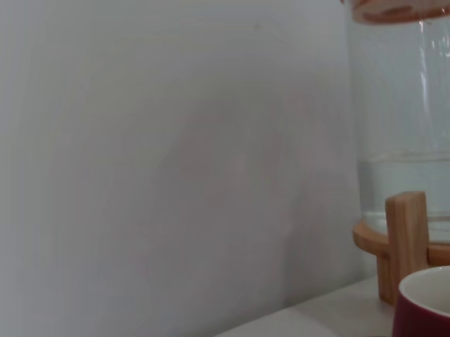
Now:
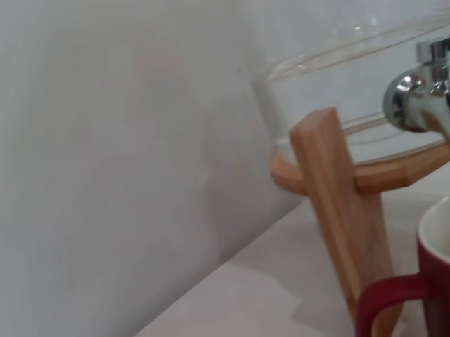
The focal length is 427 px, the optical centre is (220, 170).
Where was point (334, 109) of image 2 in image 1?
[423, 192]
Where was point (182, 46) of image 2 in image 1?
[298, 122]
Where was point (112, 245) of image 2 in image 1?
[206, 260]
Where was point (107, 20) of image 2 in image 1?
[251, 90]
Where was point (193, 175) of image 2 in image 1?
[280, 225]
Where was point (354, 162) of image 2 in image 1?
[430, 240]
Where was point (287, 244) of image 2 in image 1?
[346, 308]
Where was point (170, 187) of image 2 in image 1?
[260, 228]
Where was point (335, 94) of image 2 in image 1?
[425, 183]
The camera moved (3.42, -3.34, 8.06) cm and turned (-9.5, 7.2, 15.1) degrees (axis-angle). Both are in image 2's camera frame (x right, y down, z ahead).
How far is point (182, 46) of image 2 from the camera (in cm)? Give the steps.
In image 1: (298, 122)
Lens distortion: small
Corrected for the turn = (298, 122) rotated by (9.5, -7.2, -15.1) degrees = (221, 38)
Shift in x = 221 - 182 = 39 px
Pixels from centre = 221 - 220 = 1 px
Depth = (focal length × move right - pixels from centre × move ahead) / shift = (427 × 3.42 - 1 × 8.06) / 39 = (1460.34 - 8.06) / 39 = 1452.28 / 39 = 37.2 cm
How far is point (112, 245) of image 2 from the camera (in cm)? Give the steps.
In image 1: (206, 260)
Lens distortion: small
Corrected for the turn = (206, 260) rotated by (9.5, -7.2, -15.1) degrees = (168, 197)
Shift in x = 168 - 112 = 56 px
Pixels from centre = 168 - 220 = -52 px
Depth = (focal length × move right - pixels from centre × move ahead) / shift = (427 × 3.42 - (-52) × 8.06) / 56 = (1460.34 - (-419.12)) / 56 = 1879.46 / 56 = 33.6 cm
